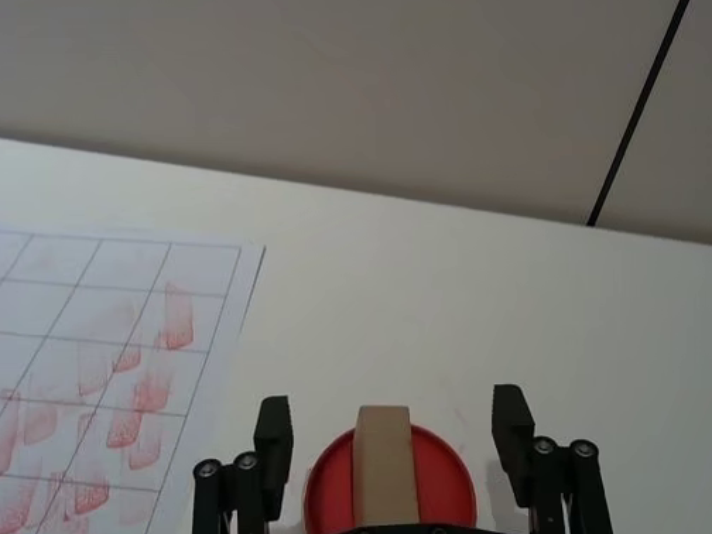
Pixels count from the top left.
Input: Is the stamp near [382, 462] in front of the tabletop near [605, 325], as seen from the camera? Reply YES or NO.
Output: YES
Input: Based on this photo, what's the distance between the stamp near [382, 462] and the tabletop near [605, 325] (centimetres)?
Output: About 14.9 centimetres
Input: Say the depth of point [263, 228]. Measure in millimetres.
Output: About 314 millimetres
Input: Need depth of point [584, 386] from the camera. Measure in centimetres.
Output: About 25.2 centimetres
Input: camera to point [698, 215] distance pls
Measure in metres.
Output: About 0.300 metres
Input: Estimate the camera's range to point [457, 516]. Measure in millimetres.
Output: About 210 millimetres
